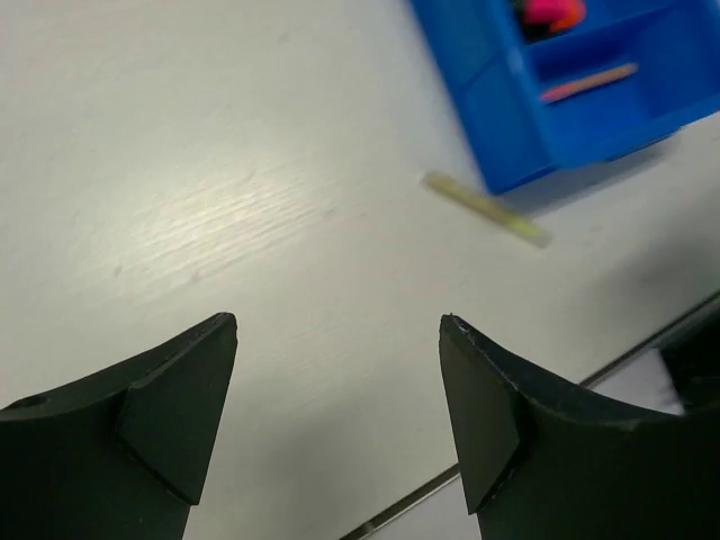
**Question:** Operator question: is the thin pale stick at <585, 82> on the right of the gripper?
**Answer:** yes

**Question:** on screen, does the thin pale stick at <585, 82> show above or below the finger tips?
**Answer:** above

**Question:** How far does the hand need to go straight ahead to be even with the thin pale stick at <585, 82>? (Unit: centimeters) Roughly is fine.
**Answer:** 29 cm

